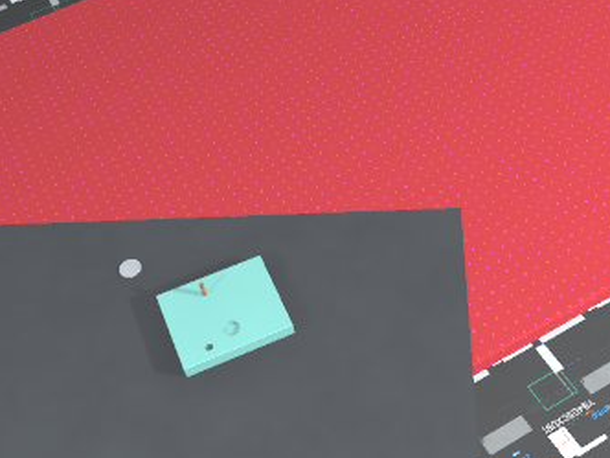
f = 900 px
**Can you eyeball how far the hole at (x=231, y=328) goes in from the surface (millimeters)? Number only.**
3

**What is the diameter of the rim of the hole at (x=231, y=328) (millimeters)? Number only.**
19

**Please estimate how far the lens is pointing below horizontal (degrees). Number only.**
52

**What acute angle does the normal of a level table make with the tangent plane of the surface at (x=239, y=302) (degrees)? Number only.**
90

